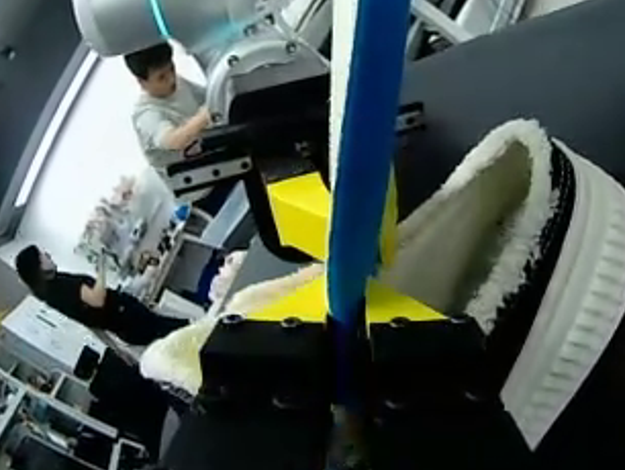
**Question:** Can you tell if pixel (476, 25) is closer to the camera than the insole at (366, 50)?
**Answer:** no

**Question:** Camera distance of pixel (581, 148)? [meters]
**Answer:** Close to 0.159 meters.

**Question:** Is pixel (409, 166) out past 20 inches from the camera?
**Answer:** no

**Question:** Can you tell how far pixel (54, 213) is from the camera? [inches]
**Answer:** It's 162.1 inches away.

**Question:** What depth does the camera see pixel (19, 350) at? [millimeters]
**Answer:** 3136 millimeters.

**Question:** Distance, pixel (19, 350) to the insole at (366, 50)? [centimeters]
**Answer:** My estimate is 420.2 centimeters.

